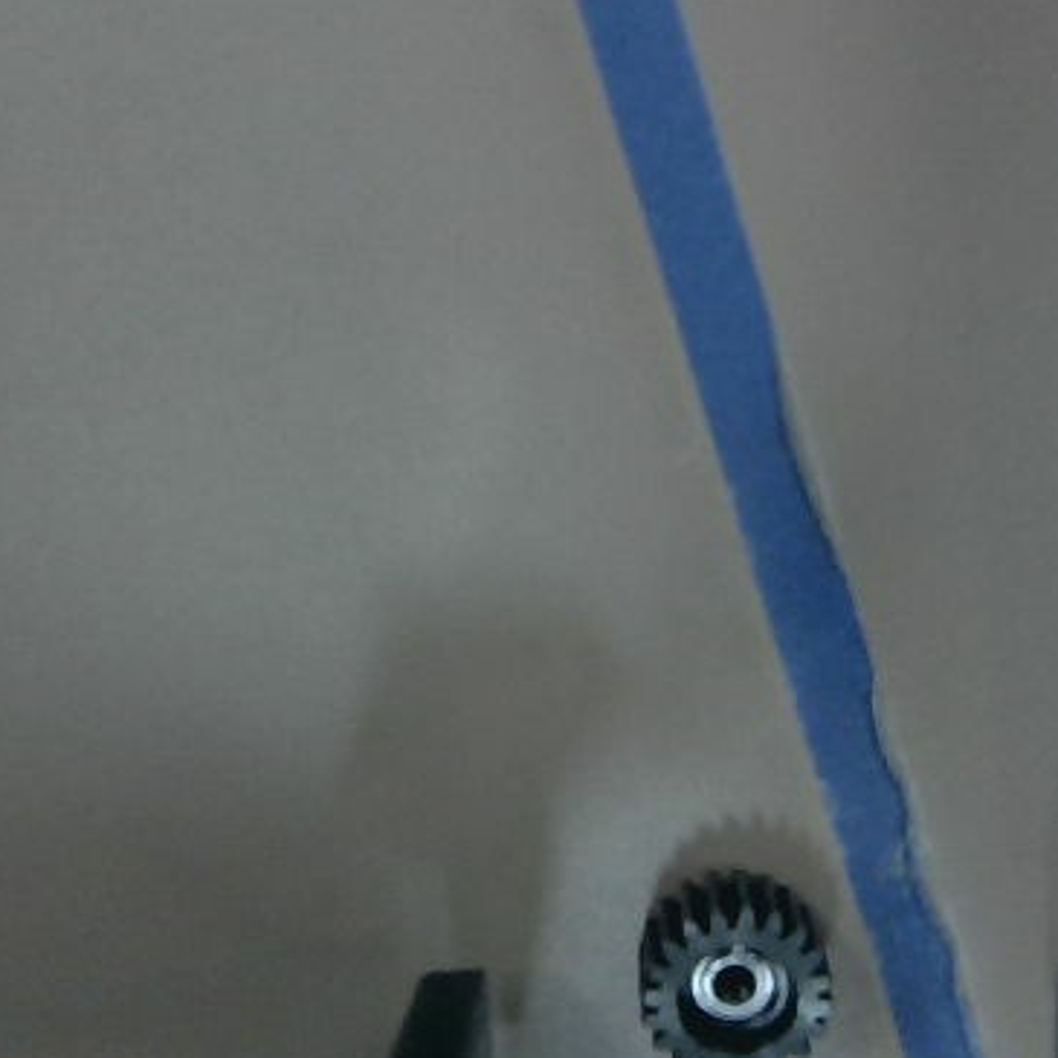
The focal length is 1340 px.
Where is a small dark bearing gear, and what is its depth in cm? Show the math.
Location: (731, 955)
Opposite edges: (642, 978), (830, 978)
Apparent span = 830 − 642 = 188 px
Actual span ≈ 2.2 cm
Depth = focal length × actual span ÷ apparent span = 1340 × 2.2 ÷ 188 = 15.7 cm
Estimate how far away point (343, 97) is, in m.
0.140
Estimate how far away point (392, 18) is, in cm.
13.9
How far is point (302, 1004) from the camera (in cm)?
15.8
